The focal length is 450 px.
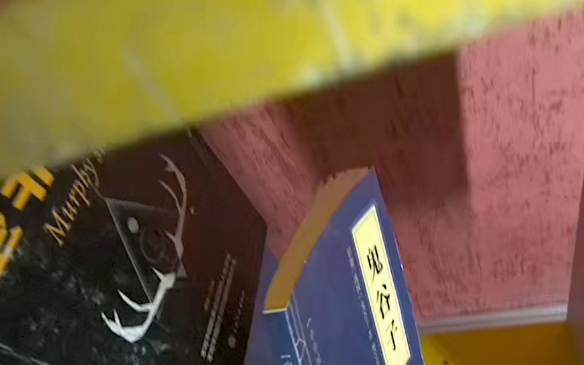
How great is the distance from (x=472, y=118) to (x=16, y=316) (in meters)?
0.436

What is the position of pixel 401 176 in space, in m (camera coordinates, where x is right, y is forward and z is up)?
(0.133, 0.549, 0.004)

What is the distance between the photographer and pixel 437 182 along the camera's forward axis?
55.2 centimetres

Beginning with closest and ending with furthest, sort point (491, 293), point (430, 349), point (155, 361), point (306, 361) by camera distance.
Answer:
point (306, 361) < point (155, 361) < point (430, 349) < point (491, 293)

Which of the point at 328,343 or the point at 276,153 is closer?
the point at 328,343

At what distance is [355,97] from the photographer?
46.4 cm

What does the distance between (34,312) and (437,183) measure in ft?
1.585

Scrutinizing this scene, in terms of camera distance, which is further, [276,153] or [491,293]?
[491,293]

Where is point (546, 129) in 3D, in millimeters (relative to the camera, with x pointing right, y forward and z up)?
(264, 473, 49)

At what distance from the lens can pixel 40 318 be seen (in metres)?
0.156

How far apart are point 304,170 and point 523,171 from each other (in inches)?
10.04

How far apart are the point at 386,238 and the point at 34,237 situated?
6.47 inches

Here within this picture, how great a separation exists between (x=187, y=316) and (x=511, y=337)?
38.8cm

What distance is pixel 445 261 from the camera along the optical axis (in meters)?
0.697

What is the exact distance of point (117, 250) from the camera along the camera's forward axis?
19.4cm

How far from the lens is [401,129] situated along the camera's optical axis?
0.490 metres

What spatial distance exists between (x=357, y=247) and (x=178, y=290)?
0.091 m

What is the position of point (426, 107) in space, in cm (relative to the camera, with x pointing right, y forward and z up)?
(13.6, 46.5, 6.7)

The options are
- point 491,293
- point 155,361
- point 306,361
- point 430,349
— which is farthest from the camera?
point 491,293

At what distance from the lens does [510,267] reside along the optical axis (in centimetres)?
69.7

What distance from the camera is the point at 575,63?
1.351 ft

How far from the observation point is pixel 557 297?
0.770 m

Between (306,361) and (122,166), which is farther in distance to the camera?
(122,166)
